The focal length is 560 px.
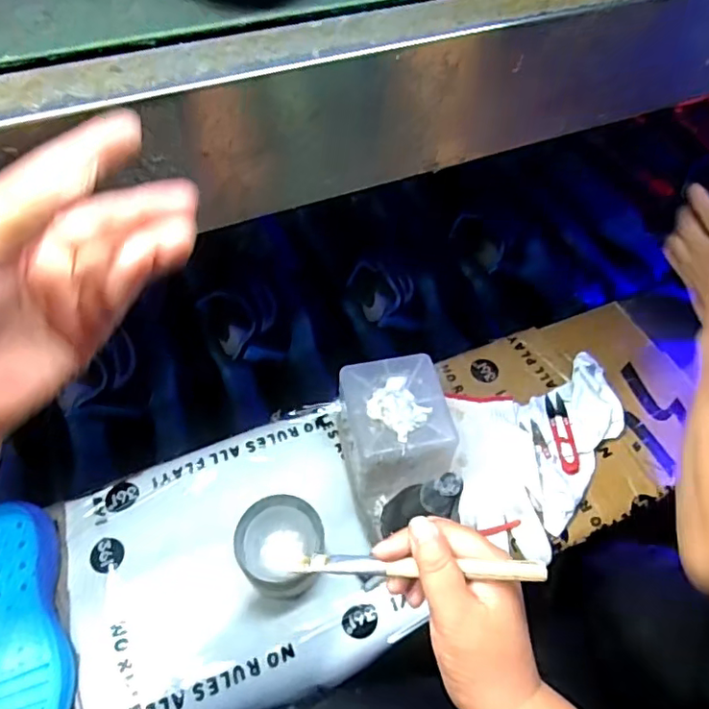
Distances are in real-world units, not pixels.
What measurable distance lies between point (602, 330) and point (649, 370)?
7.4 centimetres

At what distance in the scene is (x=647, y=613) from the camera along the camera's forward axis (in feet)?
2.187

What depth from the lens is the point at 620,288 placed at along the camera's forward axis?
2.756ft

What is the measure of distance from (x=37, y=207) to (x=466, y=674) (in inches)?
12.01

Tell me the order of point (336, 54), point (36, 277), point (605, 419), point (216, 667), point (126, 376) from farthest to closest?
point (126, 376)
point (605, 419)
point (216, 667)
point (336, 54)
point (36, 277)

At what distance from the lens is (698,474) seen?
50.0cm

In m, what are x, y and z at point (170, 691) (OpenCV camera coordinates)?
(-0.160, 0.293, 0.490)

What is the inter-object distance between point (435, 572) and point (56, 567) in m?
0.411

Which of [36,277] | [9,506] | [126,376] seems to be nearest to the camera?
[36,277]

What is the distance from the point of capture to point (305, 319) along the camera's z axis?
79.9 cm

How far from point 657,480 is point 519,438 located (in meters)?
0.159

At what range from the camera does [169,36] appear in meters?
0.313

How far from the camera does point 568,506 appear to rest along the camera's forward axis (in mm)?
578

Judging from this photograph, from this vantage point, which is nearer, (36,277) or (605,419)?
(36,277)

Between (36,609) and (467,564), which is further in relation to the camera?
(36,609)

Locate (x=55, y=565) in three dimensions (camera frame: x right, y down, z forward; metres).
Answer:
(-0.288, 0.203, 0.543)

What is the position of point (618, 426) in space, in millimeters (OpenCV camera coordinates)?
(296, 80, 633)

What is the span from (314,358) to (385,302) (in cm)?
12.4

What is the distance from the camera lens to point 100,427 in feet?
2.301

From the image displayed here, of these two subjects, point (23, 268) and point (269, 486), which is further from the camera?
point (269, 486)

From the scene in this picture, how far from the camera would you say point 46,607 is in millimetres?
519

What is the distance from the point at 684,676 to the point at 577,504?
0.837 ft

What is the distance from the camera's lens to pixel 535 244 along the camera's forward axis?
87.6 centimetres
